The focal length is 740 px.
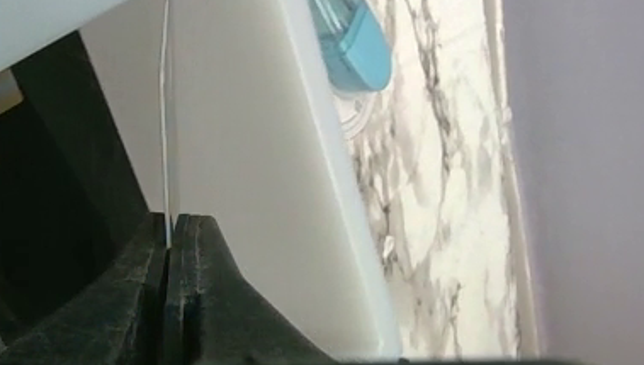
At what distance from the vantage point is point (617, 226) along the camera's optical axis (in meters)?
0.49

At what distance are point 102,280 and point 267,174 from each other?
6.7 cm

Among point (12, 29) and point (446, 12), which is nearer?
point (12, 29)

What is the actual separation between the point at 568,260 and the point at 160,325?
459 millimetres

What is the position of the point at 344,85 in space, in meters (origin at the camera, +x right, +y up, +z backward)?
(0.008, 0.039, -0.297)

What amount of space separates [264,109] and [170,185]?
0.04m

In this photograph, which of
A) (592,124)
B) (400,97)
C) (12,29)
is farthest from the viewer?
(592,124)

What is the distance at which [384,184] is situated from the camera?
34.5 centimetres

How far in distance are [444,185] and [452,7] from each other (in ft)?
0.31

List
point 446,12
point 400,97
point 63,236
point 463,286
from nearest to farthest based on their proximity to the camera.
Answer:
point 63,236 → point 400,97 → point 446,12 → point 463,286

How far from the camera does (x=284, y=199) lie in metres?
0.17

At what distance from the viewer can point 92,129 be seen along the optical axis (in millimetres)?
178

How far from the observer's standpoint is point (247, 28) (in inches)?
5.78

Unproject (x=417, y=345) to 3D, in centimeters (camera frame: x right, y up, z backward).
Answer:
(4.5, -7.9, -37.5)

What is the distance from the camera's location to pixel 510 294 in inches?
18.94

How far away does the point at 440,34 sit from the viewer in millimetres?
389

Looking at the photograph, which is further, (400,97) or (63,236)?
(400,97)

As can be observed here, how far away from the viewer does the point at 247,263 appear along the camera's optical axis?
0.18m

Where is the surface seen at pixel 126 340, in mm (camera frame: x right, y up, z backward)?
(-22, -18, -81)

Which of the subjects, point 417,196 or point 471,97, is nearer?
point 417,196

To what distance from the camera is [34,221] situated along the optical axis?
0.540ft

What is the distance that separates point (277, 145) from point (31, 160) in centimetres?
5.8

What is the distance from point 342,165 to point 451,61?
254 mm
